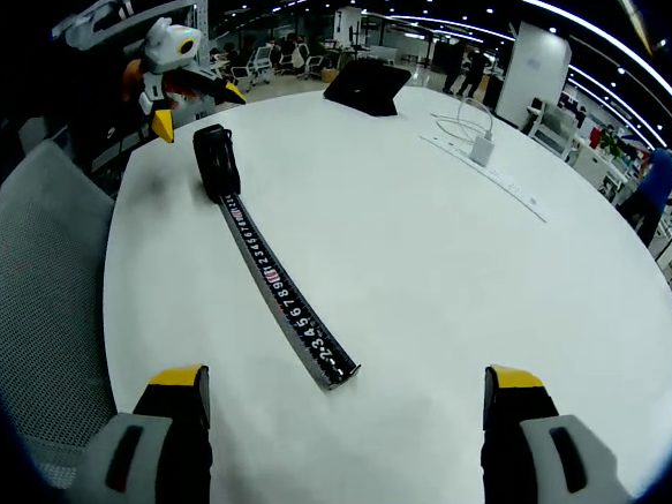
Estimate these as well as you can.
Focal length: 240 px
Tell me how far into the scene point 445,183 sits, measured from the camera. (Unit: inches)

12.9 inches.

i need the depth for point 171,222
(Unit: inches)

10.2 inches.

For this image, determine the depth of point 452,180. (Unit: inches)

13.2 inches.

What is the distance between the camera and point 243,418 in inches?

5.2 inches.

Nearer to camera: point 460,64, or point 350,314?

Point 350,314.

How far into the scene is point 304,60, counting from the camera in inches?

160.0 inches.

